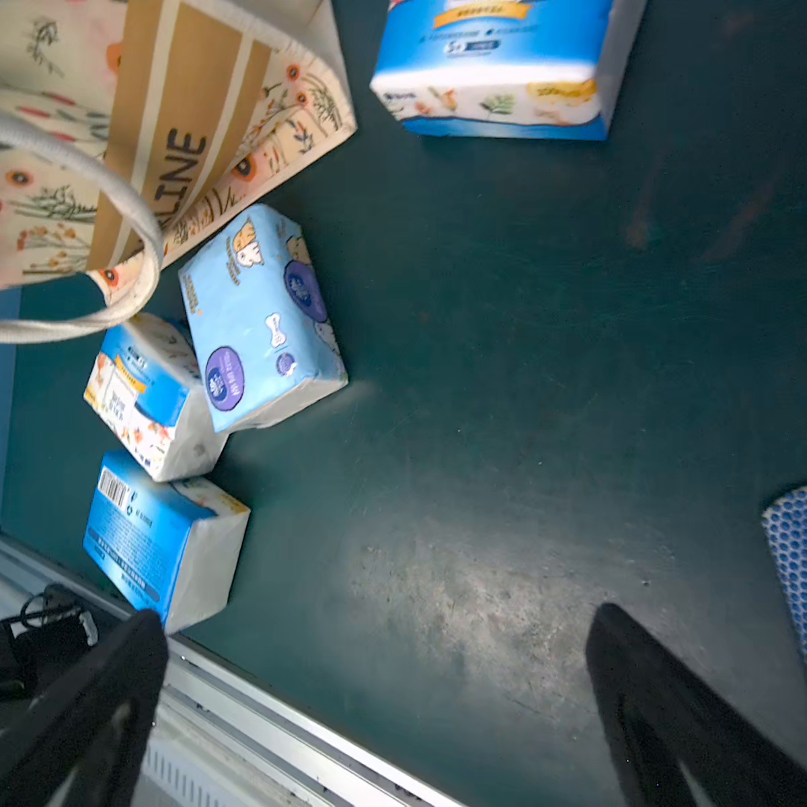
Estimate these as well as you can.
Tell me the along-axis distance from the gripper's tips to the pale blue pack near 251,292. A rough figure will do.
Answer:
26 centimetres.
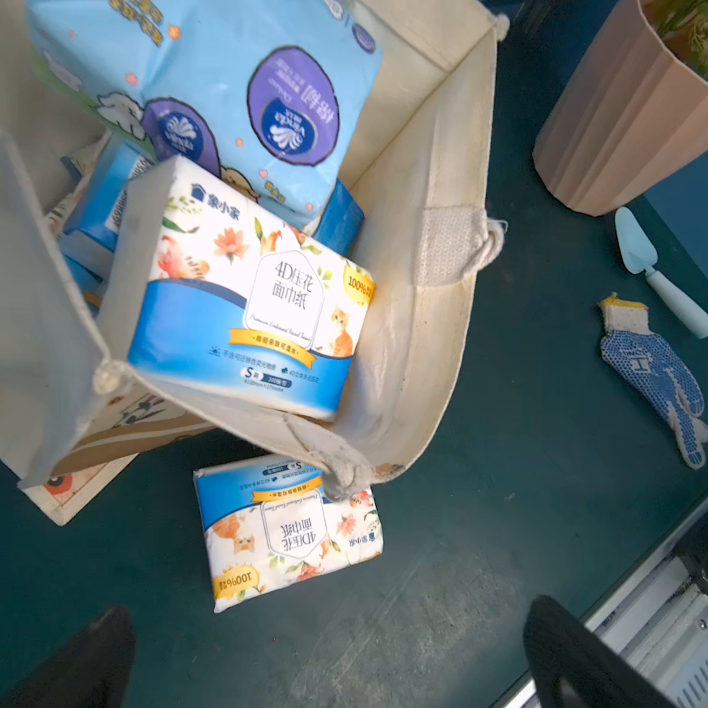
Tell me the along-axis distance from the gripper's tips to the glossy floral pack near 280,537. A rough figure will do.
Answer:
13 centimetres.
